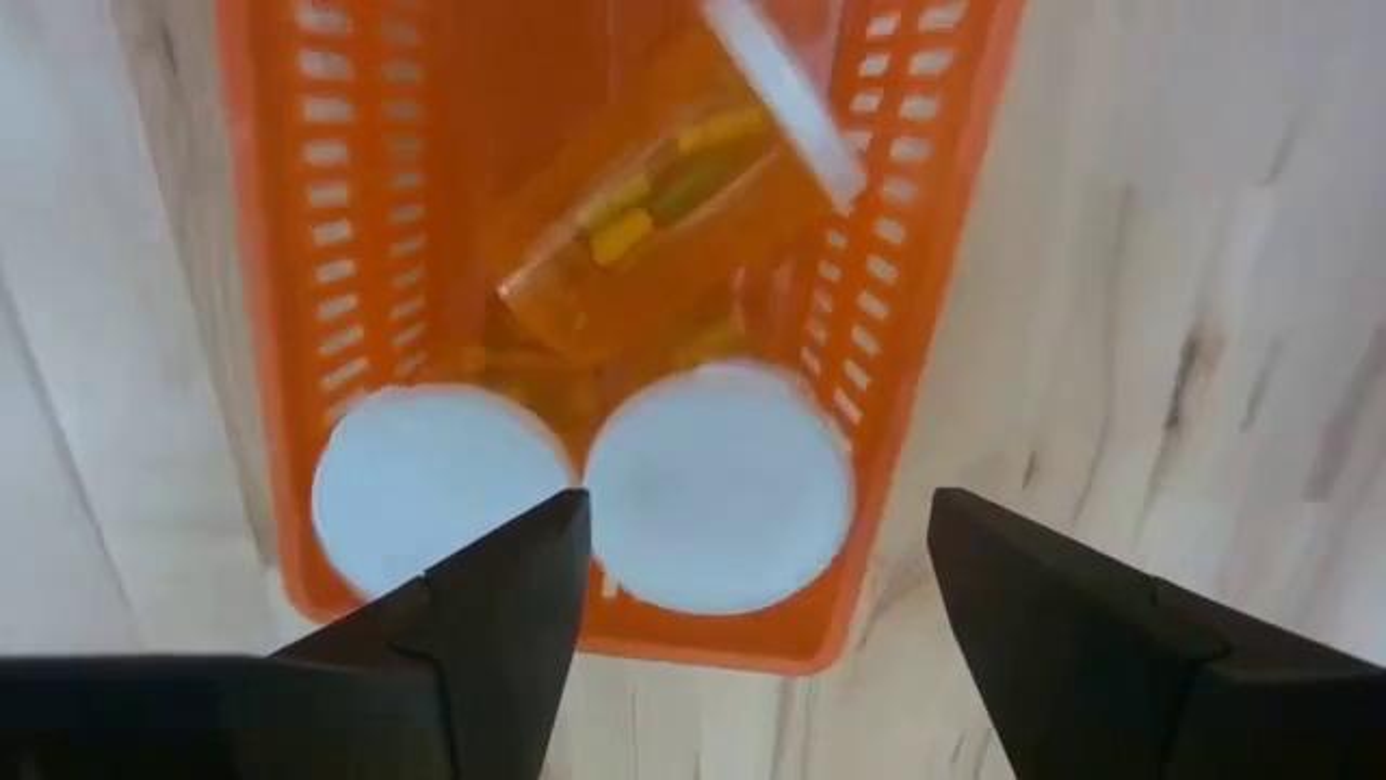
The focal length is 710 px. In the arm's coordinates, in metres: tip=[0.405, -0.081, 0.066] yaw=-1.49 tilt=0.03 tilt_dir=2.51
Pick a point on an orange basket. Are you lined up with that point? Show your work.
Orange basket: pixel (406, 100)
Spot straight below the gripper: (756, 488)
Error right in the image: about -0.068 m
Error up in the image: about 0.060 m
Image right, in the arm's axes = (cos(yaw), sin(yaw)) = (cos(-1.49), sin(-1.49)) = (0.081, -0.997)
Image up, in the arm's axes = (-sin(yaw), cos(yaw)) = (0.997, 0.081)
Move = error right * image right + error up * image up = -0.068 * (0.081, -0.997) + 0.060 * (0.997, 0.081) = (0.054, 0.073) m
New position = tip + move = (0.405, -0.081) + (0.054, 0.073) = (0.459, -0.008) m
Length of the move = sqrt(0.054^2 + 0.073^2) = 0.091 m
Lined up (within 0.02 m)? 0.091 >= 0.02, so no
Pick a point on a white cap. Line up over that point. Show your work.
White cap: pixel (440, 462)
Spot straight below the gripper: (756, 488)
Error right in the image: about -0.053 m
Error up in the image: about 0.003 m
Image right, in the arm's axes = (cos(yaw), sin(yaw)) = (cos(-1.49), sin(-1.49)) = (0.081, -0.997)
Image up, in the arm's axes = (-sin(yaw), cos(yaw)) = (0.997, 0.081)
Move = error right * image right + error up * image up = -0.053 * (0.081, -0.997) + 0.003 * (0.997, 0.081) = (-0.001, 0.053) m
New position = tip + move = (0.405, -0.081) + (-0.001, 0.053) = (0.404, -0.028) m
Length of the move = sqrt((-0.001)^2 + 0.053^2) = 0.053 m
Already lined up (within 0.02 m)? 0.053 >= 0.02, so no
